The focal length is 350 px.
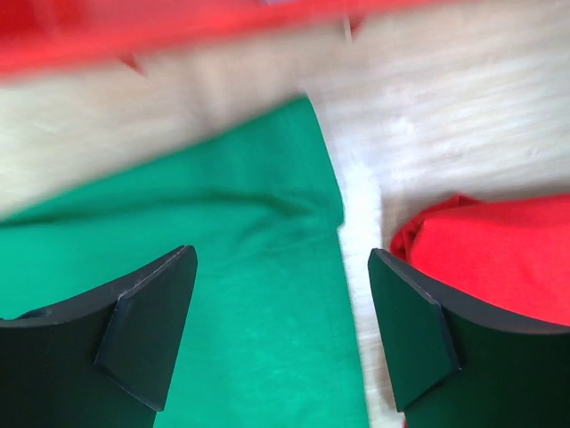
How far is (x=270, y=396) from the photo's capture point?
11.45 inches

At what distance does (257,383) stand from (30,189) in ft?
0.76

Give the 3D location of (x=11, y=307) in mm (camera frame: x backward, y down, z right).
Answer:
(-266, 72, -212)

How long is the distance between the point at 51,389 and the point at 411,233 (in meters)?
0.22

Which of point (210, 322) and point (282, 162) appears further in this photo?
point (210, 322)

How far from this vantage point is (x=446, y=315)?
79mm

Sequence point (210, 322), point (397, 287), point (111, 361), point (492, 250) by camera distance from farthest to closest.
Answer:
point (210, 322)
point (492, 250)
point (397, 287)
point (111, 361)

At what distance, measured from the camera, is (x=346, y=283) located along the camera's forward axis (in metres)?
0.28

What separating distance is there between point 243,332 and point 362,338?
0.10 metres

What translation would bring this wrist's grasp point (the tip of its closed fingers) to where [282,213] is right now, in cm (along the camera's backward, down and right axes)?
(-11.2, -1.8, 0.0)

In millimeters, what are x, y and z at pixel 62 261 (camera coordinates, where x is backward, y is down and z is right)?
(-261, 36, -169)

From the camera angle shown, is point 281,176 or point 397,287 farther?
point 281,176

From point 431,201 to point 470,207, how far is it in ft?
0.11

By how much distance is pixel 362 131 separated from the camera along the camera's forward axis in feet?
0.83

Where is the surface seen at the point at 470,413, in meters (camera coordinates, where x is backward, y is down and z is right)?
(-0.073, 0.042, 0.039)

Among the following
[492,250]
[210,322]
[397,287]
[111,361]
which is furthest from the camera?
[210,322]

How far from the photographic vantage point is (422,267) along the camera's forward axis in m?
0.23

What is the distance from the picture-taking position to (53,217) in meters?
0.26

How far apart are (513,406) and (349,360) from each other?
0.24m

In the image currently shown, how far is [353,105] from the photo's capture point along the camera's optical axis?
25.1cm

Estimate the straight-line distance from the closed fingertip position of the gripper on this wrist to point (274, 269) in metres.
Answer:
0.12

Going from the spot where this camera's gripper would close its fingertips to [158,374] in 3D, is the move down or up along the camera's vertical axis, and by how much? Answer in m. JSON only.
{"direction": "down", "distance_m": 0.032}

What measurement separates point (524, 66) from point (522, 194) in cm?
9.4

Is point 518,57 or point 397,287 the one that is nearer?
point 397,287

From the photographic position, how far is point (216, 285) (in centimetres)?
27.0

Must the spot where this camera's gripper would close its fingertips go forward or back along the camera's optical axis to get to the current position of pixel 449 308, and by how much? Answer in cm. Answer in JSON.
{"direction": "back", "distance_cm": 6.8}

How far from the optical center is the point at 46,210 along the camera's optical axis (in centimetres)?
25.4
